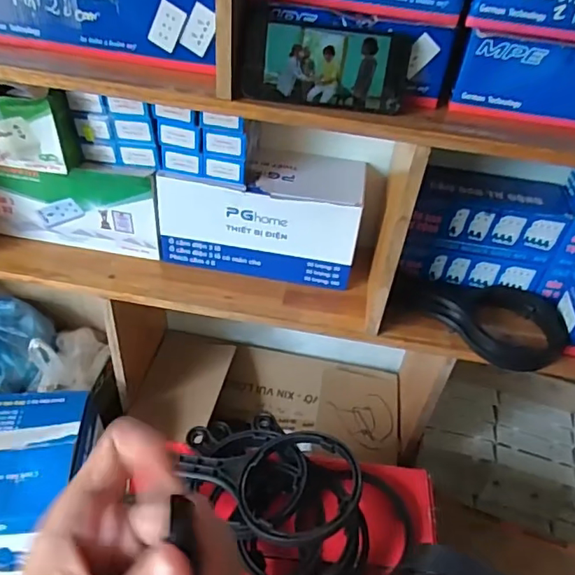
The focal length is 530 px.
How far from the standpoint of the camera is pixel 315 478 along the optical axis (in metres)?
0.61

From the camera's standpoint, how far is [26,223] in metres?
0.80

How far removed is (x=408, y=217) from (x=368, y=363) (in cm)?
51.7

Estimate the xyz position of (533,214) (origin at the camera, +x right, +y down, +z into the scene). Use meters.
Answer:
(0.327, -0.097, 0.704)

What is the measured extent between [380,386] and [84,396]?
0.53 metres

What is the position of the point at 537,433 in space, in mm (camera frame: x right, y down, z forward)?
(451, 263, 954)

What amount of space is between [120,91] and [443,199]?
42.4 centimetres

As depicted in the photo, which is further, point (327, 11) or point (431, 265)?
point (431, 265)

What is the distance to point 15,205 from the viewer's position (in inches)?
30.59

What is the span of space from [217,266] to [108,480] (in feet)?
1.93

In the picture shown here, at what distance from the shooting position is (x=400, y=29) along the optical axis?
0.53m

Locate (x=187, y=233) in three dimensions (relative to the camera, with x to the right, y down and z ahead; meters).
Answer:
(-0.146, -0.078, 0.769)

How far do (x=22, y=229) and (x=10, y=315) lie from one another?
0.906 ft

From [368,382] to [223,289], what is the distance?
0.39m

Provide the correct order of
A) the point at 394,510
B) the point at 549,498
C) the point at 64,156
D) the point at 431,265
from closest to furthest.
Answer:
the point at 394,510, the point at 64,156, the point at 431,265, the point at 549,498

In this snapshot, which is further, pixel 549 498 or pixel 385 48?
pixel 549 498

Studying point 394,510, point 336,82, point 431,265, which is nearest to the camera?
point 336,82

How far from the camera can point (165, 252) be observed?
0.79 m

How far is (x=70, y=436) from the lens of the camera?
2.547 feet

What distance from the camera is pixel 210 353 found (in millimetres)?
1026

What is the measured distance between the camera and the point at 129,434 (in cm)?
22.6

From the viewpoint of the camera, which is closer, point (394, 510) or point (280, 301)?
point (394, 510)

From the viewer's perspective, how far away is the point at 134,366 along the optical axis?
38.14 inches
